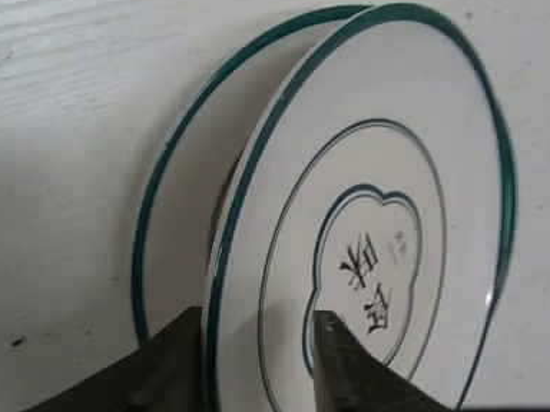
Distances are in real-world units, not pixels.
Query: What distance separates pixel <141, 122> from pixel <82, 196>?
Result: 3.0 centimetres
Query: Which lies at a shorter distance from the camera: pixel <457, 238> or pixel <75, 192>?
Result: pixel <75, 192>
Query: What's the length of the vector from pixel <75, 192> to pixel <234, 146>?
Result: 5.2 centimetres
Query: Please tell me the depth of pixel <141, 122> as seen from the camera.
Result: 18.2 centimetres
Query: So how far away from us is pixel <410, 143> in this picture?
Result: 20.5 centimetres
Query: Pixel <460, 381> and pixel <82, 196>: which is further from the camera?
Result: pixel <460, 381>
